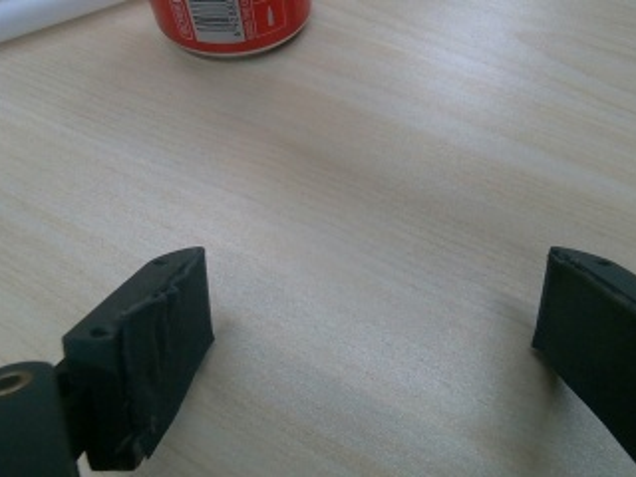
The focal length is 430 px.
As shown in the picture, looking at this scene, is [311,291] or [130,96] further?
[130,96]

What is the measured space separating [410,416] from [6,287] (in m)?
0.106

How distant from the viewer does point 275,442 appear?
95mm

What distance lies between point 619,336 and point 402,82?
0.108 metres

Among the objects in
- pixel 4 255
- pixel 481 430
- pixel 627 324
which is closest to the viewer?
pixel 627 324

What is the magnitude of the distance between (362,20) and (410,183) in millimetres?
76

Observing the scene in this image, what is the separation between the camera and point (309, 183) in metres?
0.127

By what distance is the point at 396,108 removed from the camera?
141 millimetres

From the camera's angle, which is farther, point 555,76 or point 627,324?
point 555,76

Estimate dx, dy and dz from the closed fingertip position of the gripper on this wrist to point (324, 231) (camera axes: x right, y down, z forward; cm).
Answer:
(-1.1, -0.8, 0.8)

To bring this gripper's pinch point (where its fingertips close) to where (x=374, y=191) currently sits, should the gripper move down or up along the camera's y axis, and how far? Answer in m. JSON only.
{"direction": "up", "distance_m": 0.020}

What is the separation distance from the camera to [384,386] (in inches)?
3.92

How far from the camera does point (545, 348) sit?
0.097 m

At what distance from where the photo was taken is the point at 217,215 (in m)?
0.122

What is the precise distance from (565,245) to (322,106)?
0.085 m

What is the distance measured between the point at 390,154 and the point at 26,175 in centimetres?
10.9

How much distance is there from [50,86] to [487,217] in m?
0.148

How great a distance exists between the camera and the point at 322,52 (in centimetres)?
15.4

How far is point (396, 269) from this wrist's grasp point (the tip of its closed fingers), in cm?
0.8

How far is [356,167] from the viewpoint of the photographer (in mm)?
130

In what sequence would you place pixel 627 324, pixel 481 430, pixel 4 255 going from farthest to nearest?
pixel 4 255 > pixel 481 430 > pixel 627 324

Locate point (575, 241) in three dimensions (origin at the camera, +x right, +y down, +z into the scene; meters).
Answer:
(0.072, 0.001, 0.117)

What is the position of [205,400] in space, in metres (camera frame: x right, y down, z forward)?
(-0.025, 0.037, 0.099)

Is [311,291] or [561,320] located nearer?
[561,320]

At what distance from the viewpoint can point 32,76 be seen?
150 millimetres

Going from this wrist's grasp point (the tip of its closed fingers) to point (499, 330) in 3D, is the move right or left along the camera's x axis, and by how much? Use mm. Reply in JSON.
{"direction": "right", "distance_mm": 32}

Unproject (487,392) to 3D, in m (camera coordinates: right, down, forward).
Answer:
(0.039, 0.036, 0.098)
